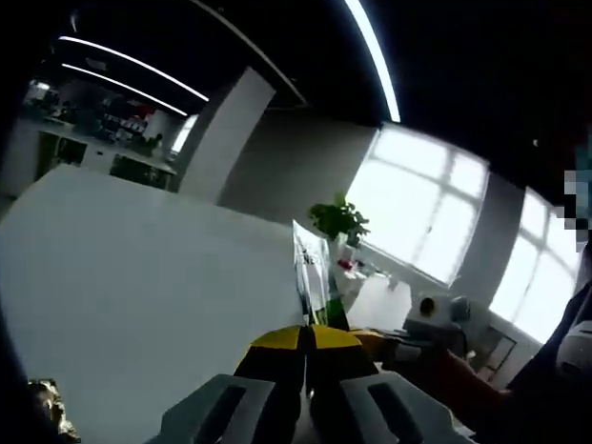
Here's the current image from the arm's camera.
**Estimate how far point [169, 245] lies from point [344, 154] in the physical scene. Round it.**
Approximately 2.8 metres.

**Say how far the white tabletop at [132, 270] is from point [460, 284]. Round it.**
Approximately 2.7 metres.

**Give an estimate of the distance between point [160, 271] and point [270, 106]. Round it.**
Approximately 4.3 metres.

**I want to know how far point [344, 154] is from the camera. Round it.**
Approximately 2.8 metres.

